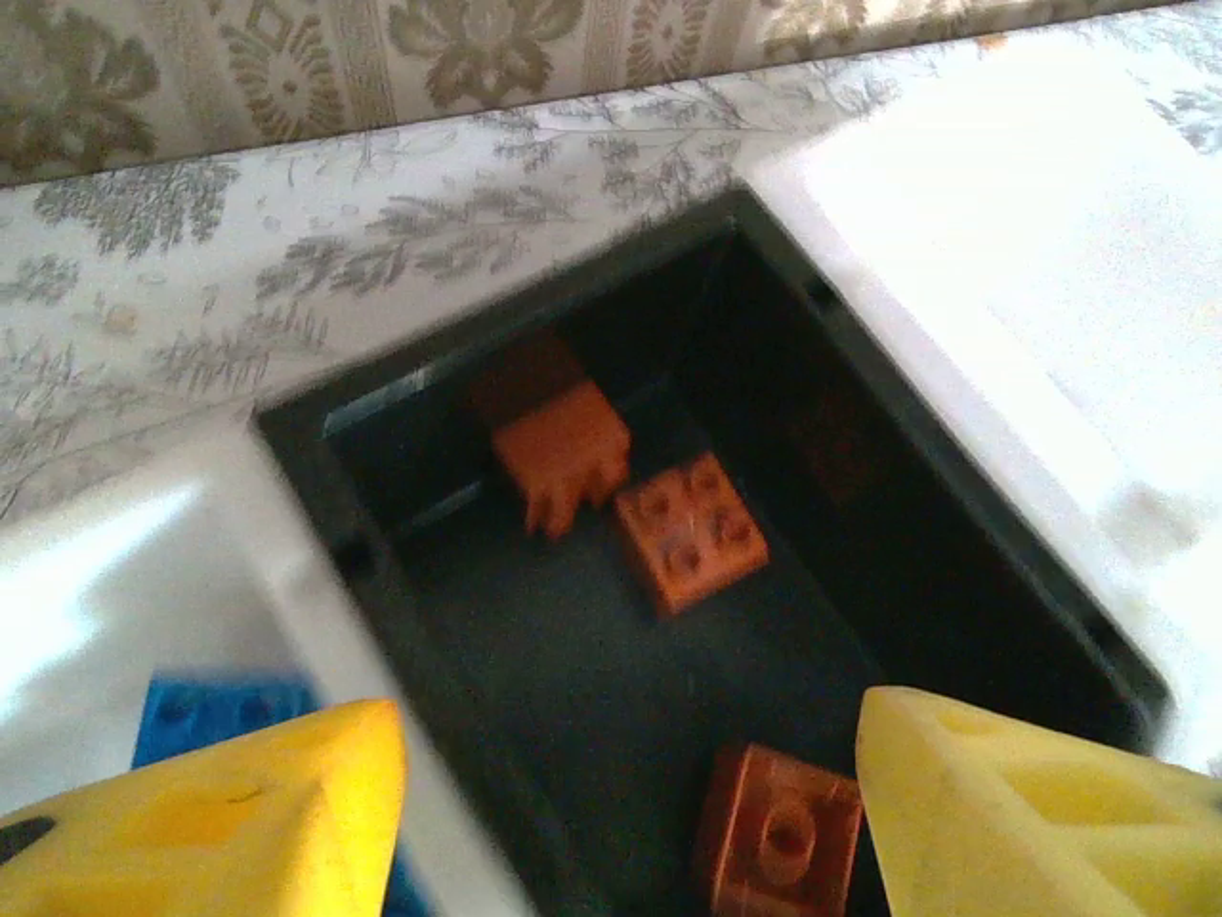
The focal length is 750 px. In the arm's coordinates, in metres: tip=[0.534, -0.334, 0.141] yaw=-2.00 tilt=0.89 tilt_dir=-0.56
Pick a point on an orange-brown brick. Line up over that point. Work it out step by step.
Orange-brown brick: at (694, 539)
Going straight down, the gripper lands at: (562, 766)
Gap right in the image ≈ 0.033 m
Gap up in the image ≈ 0.056 m
Image right, in the arm's axes = (cos(yaw), sin(yaw)) = (cos(-2.00), sin(-2.00)) = (-0.416, -0.909)
Image up, in the arm's axes = (-sin(yaw), cos(yaw)) = (0.909, -0.416)
Move = gap right × image right + gap up × image up = 0.033 × (-0.416, -0.909) + 0.056 × (0.909, -0.416) = (0.037, -0.053) m
Target = tip + move = (0.534, -0.334) + (0.037, -0.053) = (0.571, -0.387) m
Length of the move = √(0.037² + (-0.053)²) = 0.065 m
Already lined up (within 0.02 m)? 0.065 ≥ 0.02, so no
